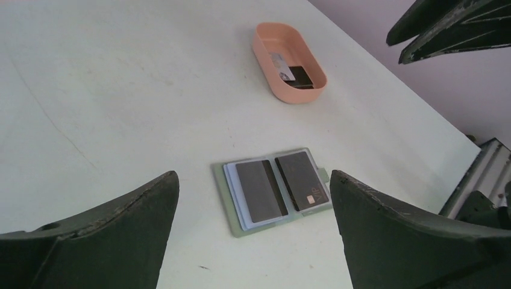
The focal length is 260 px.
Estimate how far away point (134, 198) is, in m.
0.100
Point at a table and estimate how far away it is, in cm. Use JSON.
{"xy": [120, 90], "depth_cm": 39.7}
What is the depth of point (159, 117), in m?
0.389
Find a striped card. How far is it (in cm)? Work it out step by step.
Pixel: (260, 191)
Endpoints: (252, 162), (270, 219)
Apparent size = √((270 - 252)² + (219 - 162)²) = 60 px
Actual size ≈ 8.5 cm
Distance = focal length · actual size / apparent size = 260 · 8.5 / 60 = 36.8 cm
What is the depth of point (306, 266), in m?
0.326
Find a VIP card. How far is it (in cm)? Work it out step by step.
Pixel: (303, 181)
Endpoints: (291, 153), (313, 206)
Apparent size = √((313 - 291)² + (206 - 153)²) = 57 px
Actual size ≈ 8.6 cm
Distance = focal length · actual size / apparent size = 260 · 8.6 / 57 = 39.2 cm
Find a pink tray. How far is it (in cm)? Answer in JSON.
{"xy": [297, 97], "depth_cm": 45.2}
